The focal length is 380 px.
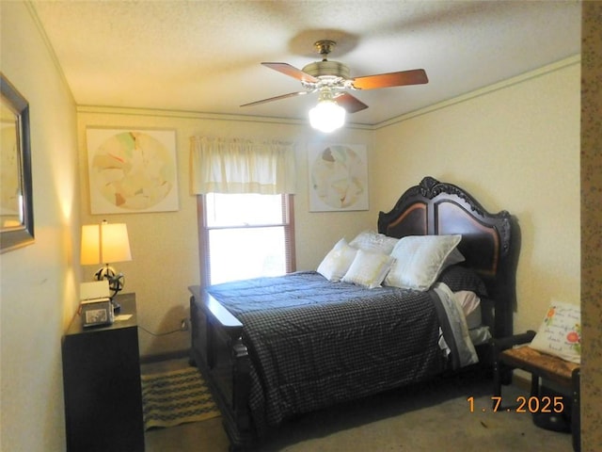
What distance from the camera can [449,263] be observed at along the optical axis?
3.12 metres

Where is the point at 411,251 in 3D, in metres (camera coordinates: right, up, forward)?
(0.93, -0.22, 3.22)

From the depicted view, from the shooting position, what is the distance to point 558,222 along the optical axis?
2.71 meters

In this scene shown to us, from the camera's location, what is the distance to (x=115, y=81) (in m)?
2.86

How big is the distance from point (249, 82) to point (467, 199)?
203 cm

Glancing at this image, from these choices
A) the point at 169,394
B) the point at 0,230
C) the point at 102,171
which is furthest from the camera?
the point at 102,171

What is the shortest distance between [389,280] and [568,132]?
64.5 inches

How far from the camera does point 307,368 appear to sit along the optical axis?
7.70ft

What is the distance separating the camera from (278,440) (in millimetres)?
2381

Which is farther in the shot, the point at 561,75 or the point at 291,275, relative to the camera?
the point at 291,275

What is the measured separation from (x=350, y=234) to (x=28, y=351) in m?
3.51

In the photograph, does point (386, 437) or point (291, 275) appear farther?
point (291, 275)

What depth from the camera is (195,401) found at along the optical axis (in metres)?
2.87

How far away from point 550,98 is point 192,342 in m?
3.45

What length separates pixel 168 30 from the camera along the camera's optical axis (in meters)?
2.07

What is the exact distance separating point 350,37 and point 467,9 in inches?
24.4

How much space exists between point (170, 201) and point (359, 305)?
7.11 ft

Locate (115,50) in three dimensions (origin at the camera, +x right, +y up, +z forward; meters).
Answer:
(-1.11, 1.05, 2.30)

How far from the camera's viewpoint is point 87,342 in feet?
7.00

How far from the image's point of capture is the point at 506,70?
281 cm

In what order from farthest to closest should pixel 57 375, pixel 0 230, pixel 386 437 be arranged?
1. pixel 386 437
2. pixel 57 375
3. pixel 0 230

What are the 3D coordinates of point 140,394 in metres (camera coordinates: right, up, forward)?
(-0.93, -0.97, 2.23)

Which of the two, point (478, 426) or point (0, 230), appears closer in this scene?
point (0, 230)
